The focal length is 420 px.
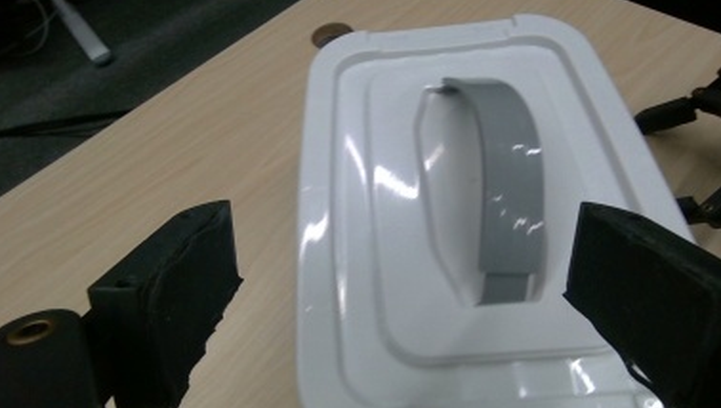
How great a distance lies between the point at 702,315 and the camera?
0.06 m

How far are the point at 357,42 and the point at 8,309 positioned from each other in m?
0.35

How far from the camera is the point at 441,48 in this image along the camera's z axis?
0.872ft

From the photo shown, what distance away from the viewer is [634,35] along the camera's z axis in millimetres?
429

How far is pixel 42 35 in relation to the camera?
1.64m

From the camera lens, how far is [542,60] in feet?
0.85

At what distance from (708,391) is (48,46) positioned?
6.844 ft

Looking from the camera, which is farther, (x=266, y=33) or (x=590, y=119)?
(x=266, y=33)

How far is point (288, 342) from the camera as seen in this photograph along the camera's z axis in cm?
29.9

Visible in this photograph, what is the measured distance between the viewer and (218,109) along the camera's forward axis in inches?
17.04

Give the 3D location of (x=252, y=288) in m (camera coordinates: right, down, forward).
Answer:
(-0.084, 0.066, 0.324)

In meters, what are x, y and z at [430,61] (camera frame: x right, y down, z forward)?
(0.045, -0.092, 0.268)

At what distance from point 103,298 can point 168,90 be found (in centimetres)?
45.3

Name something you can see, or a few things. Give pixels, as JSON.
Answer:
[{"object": "lid", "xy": [363, 260]}, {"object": "handle", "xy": [510, 182]}]

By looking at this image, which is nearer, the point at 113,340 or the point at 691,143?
the point at 113,340

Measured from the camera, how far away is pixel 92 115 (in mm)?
1353

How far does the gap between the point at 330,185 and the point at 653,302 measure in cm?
16.3

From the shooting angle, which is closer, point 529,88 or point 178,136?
point 529,88
